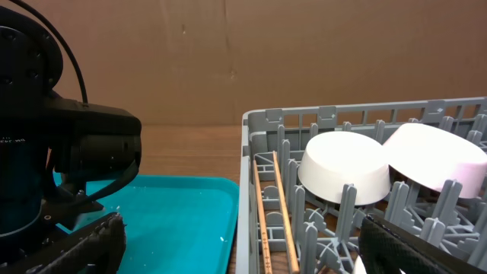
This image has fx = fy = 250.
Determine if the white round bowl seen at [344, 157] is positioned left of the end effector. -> no
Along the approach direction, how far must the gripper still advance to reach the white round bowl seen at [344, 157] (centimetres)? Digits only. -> 18.9
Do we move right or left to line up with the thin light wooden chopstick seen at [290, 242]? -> right
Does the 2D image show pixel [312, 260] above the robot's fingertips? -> no
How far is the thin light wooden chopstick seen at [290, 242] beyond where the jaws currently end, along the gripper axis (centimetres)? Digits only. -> 11.9
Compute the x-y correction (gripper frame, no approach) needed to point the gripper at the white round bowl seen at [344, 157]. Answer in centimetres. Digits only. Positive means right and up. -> (12.3, -7.5)
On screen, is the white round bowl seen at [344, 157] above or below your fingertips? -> above
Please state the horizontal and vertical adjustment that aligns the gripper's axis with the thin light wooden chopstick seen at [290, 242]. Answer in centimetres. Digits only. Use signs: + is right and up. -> (5.1, -14.0)
